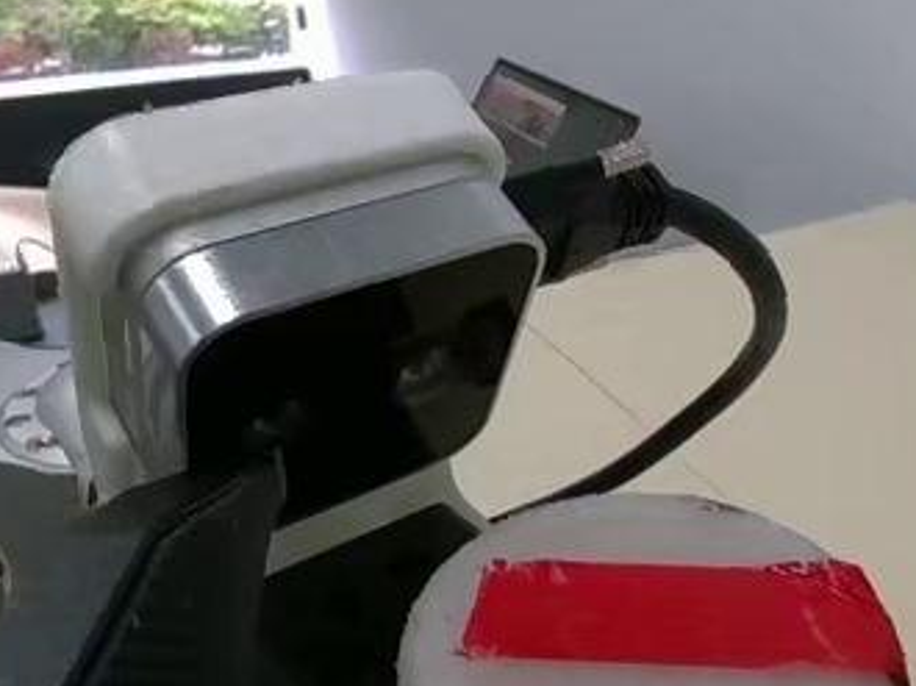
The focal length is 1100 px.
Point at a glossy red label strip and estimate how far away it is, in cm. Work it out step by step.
Location: (789, 615)
Edge pixels: (478, 590), (895, 635)
Size in the image = sqrt((895 - 478)^2 + (635 - 590)^2) = 419 px
Real size: about 3.2 cm
Depth = focal length * real size / size in the image = 1100 * 3.2 / 419 = 8.4 cm
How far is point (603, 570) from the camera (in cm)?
8.5
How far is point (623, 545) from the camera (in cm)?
9.2
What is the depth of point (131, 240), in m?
0.099
